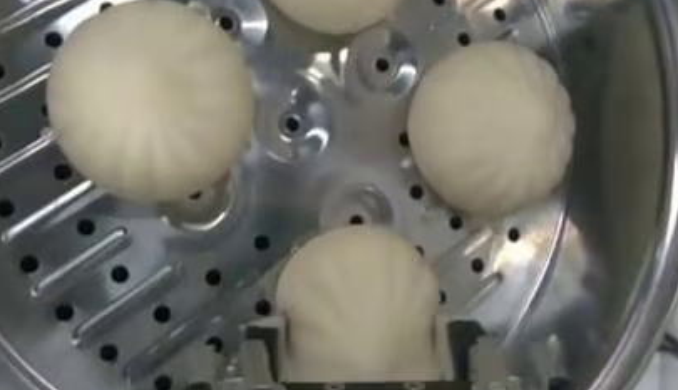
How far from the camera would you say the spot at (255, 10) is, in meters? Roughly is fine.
The depth is 0.24 metres.

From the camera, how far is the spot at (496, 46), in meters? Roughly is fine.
The depth is 0.23 metres.

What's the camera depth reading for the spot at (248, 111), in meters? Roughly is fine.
Approximately 0.21 metres.

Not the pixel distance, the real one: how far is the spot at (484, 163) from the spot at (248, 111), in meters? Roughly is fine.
About 0.09 metres.

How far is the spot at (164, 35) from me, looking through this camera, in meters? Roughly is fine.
Its depth is about 0.19 metres.

